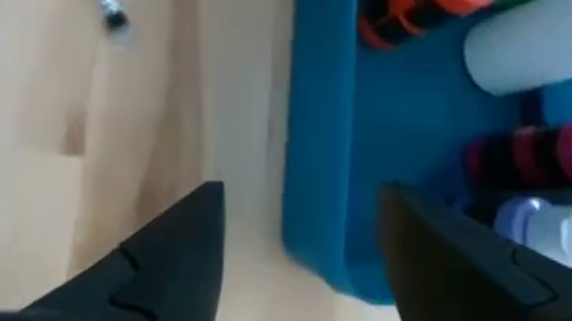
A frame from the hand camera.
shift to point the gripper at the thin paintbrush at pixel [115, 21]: Left by 0.08 metres / up by 0.01 metres.
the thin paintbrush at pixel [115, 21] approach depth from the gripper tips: 0.14 metres.
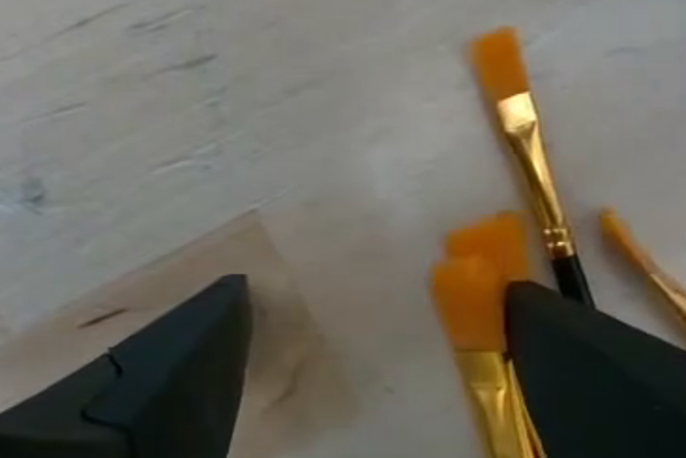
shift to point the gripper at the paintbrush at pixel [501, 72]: Right by 0.02 metres / up by 0.04 metres.
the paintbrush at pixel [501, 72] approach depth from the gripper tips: 0.01 metres.
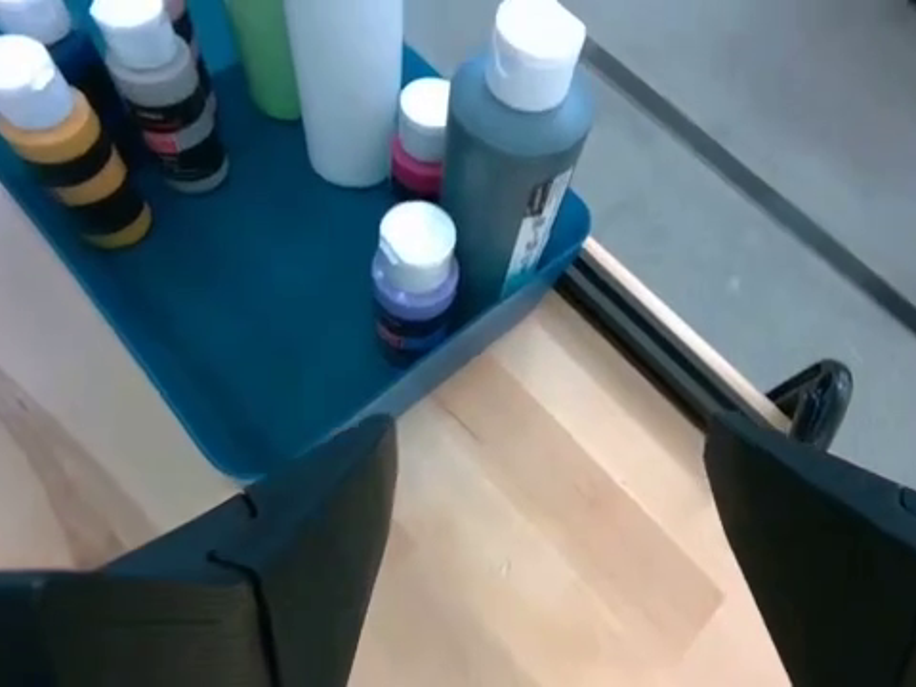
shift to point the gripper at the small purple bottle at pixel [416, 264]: Left by 0.04 metres / up by 0.00 metres.
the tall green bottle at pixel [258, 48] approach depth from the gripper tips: 0.25 metres.
